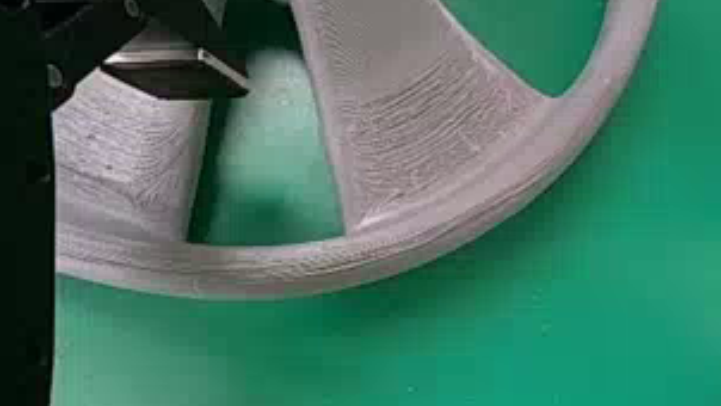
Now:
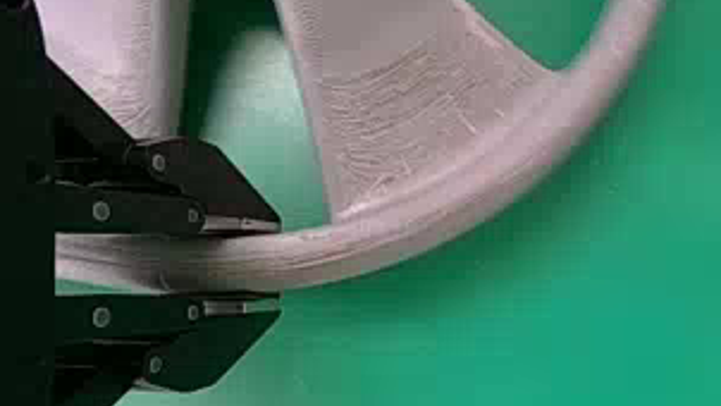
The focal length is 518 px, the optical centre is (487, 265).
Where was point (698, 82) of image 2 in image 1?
[645, 220]
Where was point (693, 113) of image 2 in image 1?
[637, 249]
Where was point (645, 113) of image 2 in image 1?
[590, 246]
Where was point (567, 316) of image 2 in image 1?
out of view
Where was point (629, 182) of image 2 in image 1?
[566, 311]
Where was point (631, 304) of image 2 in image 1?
out of view
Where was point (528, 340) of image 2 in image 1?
out of view
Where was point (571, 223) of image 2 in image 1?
[505, 346]
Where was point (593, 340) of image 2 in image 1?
out of view
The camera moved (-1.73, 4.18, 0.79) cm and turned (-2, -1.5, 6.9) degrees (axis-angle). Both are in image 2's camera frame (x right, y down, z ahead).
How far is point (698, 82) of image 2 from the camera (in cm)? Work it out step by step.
In image 1: (645, 220)
Lens distortion: small
Without the rotation = (645, 220) rotated by (2, 1.5, -6.9) degrees = (653, 182)
Parallax in y = 182 - 82 = 100 px
Pixels from centre = 182 - 265 = -83 px
Depth = (focal length × move down - pixels from centre × move ahead) / parallax = (518 × 4.18 - (-83) × 0.79) / 100 = (2165.24 - (-65.57)) / 100 = 2230.81 / 100 = 22.3 cm
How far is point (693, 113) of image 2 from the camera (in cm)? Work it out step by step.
In image 1: (637, 249)
Lens distortion: small
Without the rotation = (637, 249) rotated by (2, 1.5, -6.9) degrees = (648, 212)
Parallax in y = 212 - 113 = 99 px
Pixels from centre = 212 - 265 = -53 px
Depth = (focal length × move down - pixels from centre × move ahead) / parallax = (518 × 4.18 - (-53) × 0.79) / 99 = (2165.24 - (-41.87)) / 99 = 2207.11 / 99 = 22.3 cm
